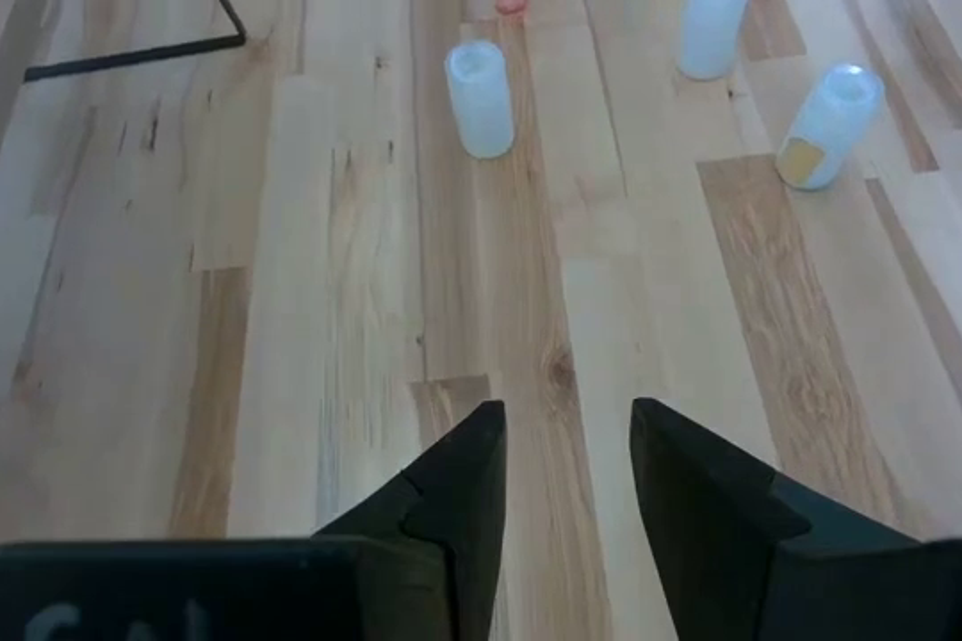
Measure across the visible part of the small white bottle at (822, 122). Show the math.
True size ≈ 3.1 cm
Edge pixels: (802, 109), (854, 143)
Size in pixels = √((854 − 802)² + (143 − 109)²) = 62 px
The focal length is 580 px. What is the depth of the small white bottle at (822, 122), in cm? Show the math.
Distance = focal length × true size / size in pixels = 580 × 3.1 / 62 = 29.0 cm
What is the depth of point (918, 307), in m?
0.29
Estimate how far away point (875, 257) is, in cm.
30.7
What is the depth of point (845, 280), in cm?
30.3
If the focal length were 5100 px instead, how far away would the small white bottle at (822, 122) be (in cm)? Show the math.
Distance = focal length × true size / size in pixels = 5100 × 3.1 / 62 = 255.0 cm
